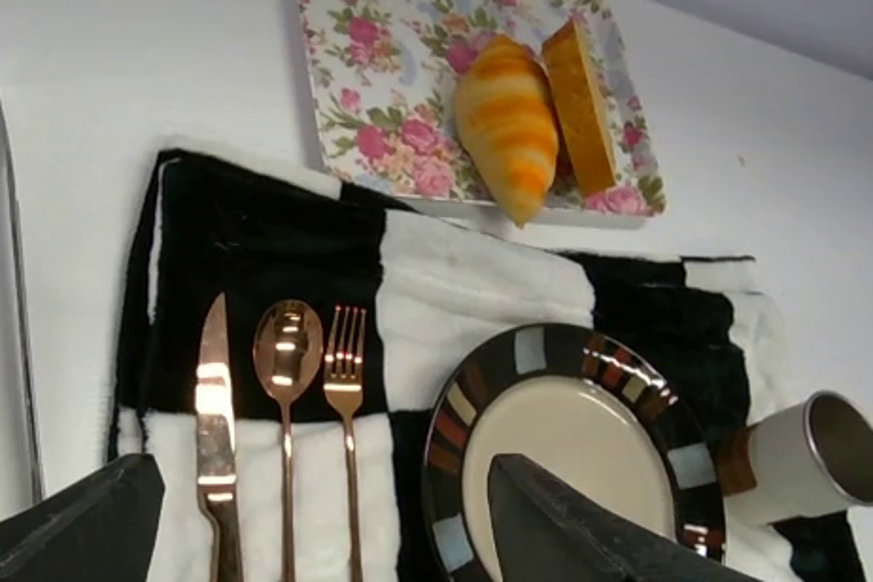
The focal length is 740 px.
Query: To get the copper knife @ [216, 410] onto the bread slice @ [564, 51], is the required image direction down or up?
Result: up
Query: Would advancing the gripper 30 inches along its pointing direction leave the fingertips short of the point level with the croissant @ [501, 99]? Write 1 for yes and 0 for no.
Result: 0
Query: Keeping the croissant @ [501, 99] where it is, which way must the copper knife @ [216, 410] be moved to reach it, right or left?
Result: right
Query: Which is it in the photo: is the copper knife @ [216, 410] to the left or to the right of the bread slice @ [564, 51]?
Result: left
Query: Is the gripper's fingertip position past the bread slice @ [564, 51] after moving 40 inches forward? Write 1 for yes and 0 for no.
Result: 1
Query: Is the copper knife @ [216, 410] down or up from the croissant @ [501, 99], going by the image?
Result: down
